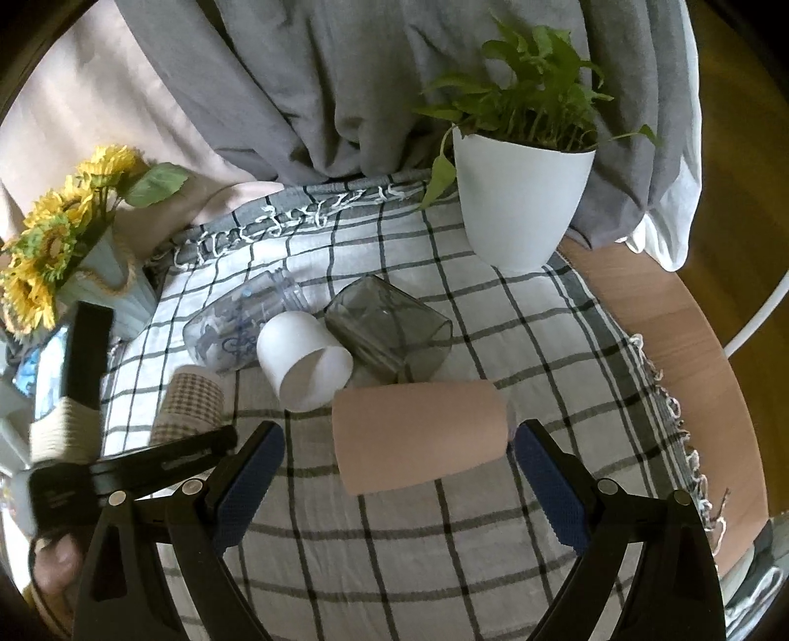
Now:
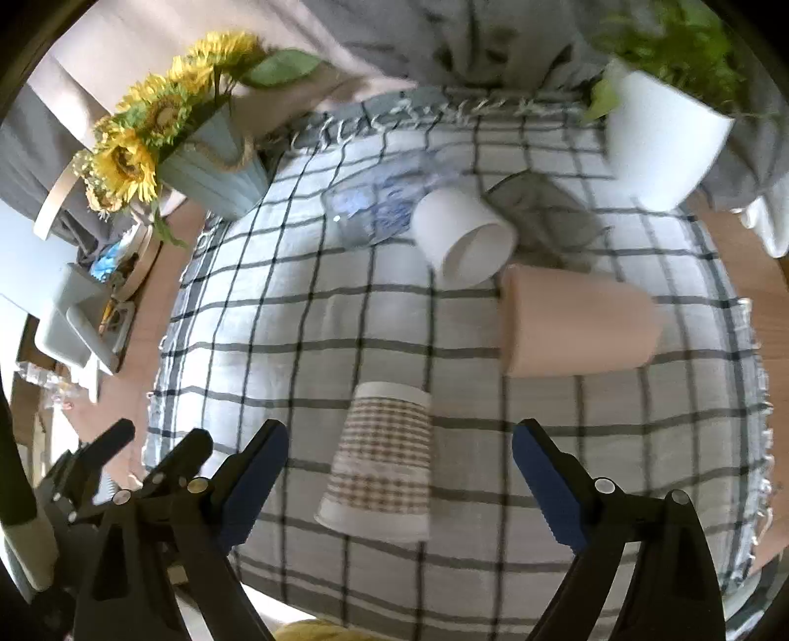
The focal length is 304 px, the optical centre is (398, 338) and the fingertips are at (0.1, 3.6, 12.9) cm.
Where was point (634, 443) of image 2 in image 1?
[514, 526]
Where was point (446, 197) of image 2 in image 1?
[283, 324]
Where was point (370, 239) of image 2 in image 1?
[234, 365]
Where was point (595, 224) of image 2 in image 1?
[438, 319]
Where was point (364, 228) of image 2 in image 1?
[224, 357]
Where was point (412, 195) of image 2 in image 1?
[267, 315]
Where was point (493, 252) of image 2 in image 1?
[336, 371]
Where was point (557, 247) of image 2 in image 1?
[400, 352]
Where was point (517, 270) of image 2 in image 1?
[336, 400]
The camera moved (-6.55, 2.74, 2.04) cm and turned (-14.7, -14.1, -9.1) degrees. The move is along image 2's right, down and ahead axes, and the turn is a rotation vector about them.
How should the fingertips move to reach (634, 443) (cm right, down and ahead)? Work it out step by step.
Match in image 1: (514, 526)
Lens distortion: too large to triangulate
Estimated depth ≈ 16.6 cm
Right of the camera ≈ 17.7 cm
Down from the camera ≈ 7.8 cm
Offset = (right, down, depth) − fingertips = (17.7, 7.8, 16.6) − (0.1, 3.6, 12.9) = (17.6, 4.2, 3.7) cm
Would the fingertips close on that exact spot? no
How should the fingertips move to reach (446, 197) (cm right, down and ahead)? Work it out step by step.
Match in image 1: (283, 324)
Lens distortion: too large to triangulate
Estimated depth ≈ 21.1 cm
Right of the camera ≈ 3.6 cm
Down from the camera ≈ -10.7 cm
Offset = (right, down, depth) − fingertips = (3.6, -10.7, 21.1) − (0.1, 3.6, 12.9) = (3.5, -14.3, 8.2) cm
Would the fingertips close on that exact spot? no
